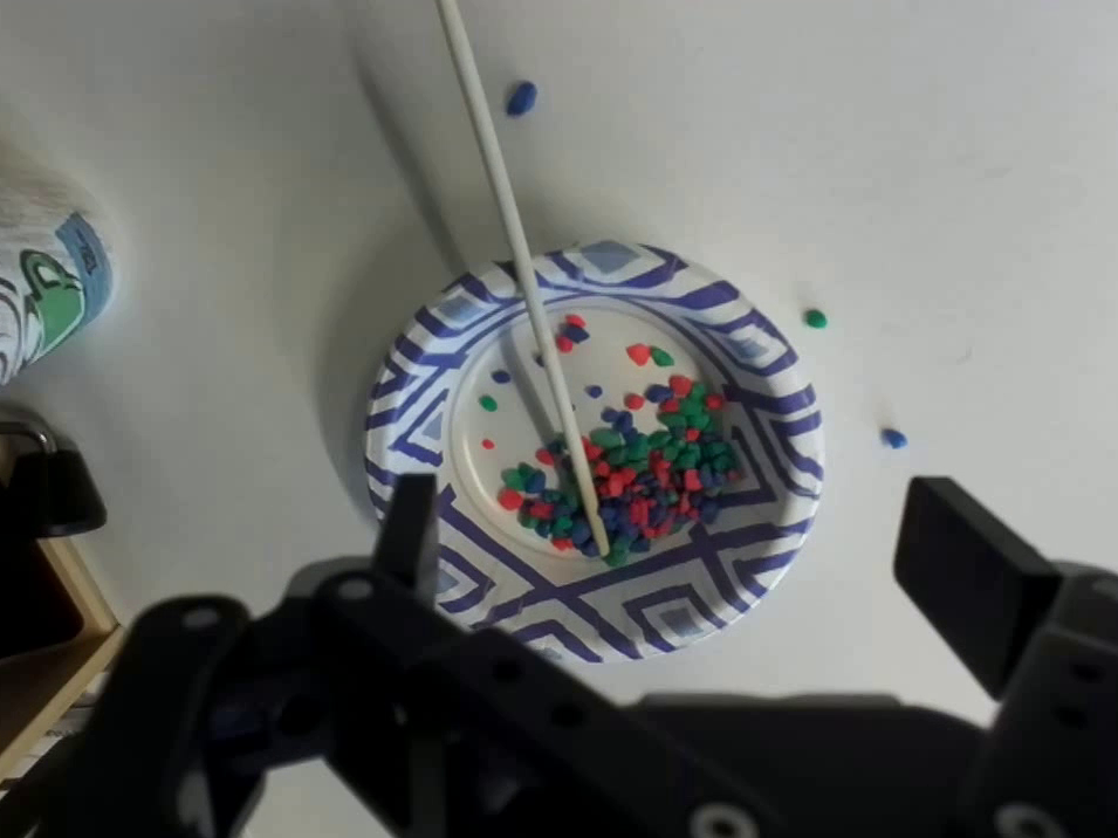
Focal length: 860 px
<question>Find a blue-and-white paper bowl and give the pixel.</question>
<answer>(761, 352)</answer>
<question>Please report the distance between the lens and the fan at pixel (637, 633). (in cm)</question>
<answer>not in view</answer>
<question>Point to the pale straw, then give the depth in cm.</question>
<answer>(525, 275), 25.4 cm</answer>
